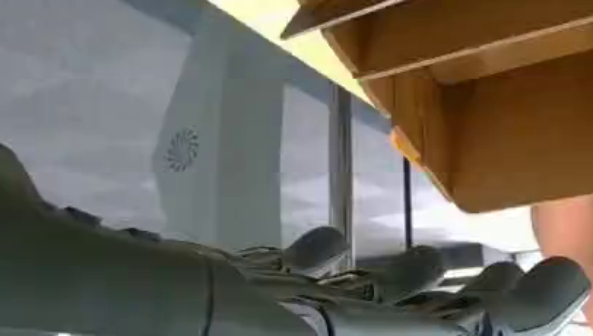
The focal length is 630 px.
distant one of the surface at (203,113), the surface at (584,138)	surface at (203,113)
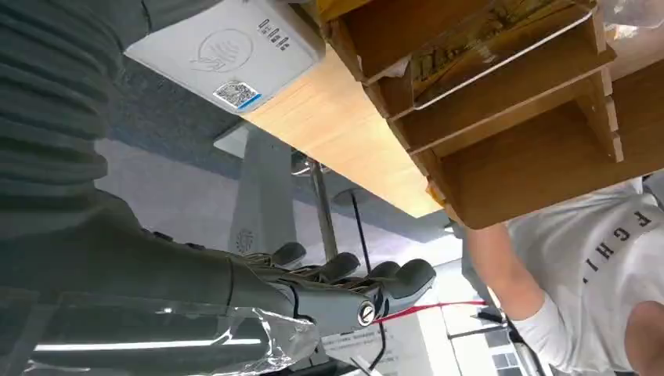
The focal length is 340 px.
distant one of the surface at (379,84), the surface at (277,190)	surface at (277,190)
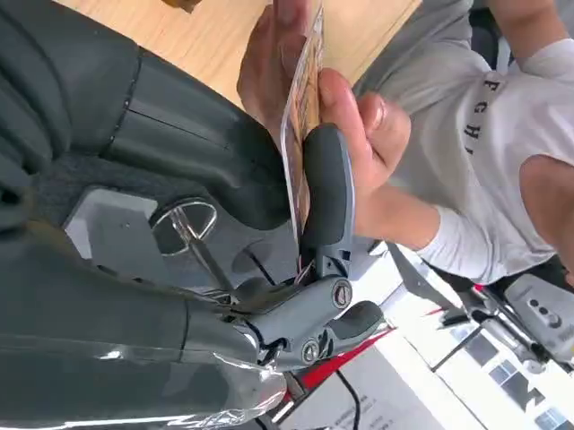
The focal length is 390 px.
distant one of the surface at (211,32), the surface at (113,252)	surface at (113,252)
